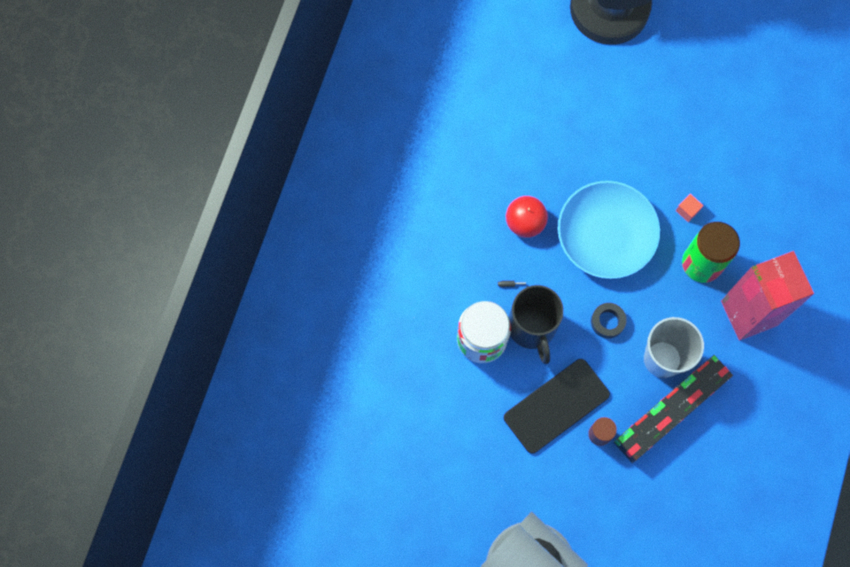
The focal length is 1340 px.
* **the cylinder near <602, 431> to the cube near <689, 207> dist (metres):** 0.40
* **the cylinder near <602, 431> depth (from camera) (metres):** 2.02
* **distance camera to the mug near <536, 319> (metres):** 2.12
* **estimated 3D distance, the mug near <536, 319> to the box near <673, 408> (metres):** 0.25
